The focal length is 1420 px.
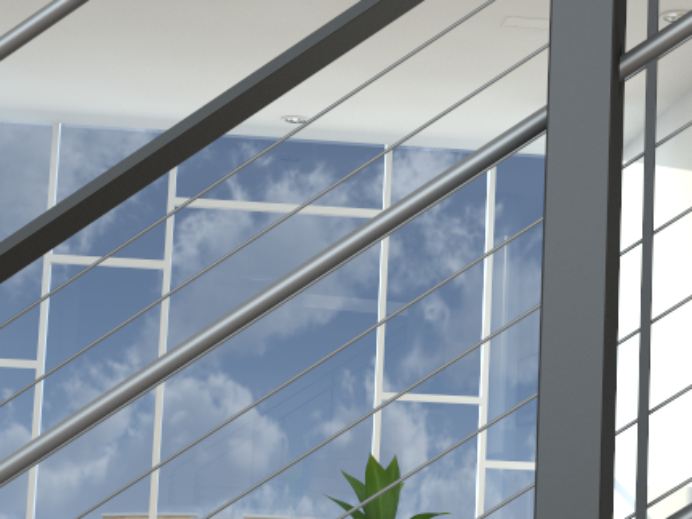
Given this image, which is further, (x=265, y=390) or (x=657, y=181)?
(x=265, y=390)

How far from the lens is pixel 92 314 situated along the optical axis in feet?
21.6

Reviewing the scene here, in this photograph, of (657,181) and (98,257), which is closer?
(657,181)

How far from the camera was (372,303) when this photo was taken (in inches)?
263

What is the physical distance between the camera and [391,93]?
5880 mm

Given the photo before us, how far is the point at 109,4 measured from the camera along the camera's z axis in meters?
4.95

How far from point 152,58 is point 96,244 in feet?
4.39

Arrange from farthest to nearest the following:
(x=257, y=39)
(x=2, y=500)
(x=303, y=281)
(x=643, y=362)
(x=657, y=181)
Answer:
(x=2, y=500) > (x=657, y=181) > (x=257, y=39) > (x=643, y=362) > (x=303, y=281)

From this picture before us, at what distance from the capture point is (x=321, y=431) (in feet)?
21.5

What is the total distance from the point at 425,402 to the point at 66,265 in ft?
5.84

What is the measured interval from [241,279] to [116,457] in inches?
39.3

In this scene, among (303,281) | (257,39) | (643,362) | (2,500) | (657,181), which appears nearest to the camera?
(303,281)

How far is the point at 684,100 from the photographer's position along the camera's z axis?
569 centimetres

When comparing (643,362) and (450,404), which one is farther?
(450,404)

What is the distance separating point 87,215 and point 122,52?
14.6 feet

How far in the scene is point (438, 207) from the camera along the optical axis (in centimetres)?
676

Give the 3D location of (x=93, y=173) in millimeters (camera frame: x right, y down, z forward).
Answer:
(-1172, -395, 6671)

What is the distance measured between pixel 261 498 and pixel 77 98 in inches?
77.7

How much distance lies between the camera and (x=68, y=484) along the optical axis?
21.2ft

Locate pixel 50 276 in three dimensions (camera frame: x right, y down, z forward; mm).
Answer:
(-1360, 80, 6588)

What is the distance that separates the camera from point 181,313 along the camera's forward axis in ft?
21.7

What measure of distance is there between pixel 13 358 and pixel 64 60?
1.57 meters

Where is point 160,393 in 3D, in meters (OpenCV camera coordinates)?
(-0.85, 0.61, 6.51)
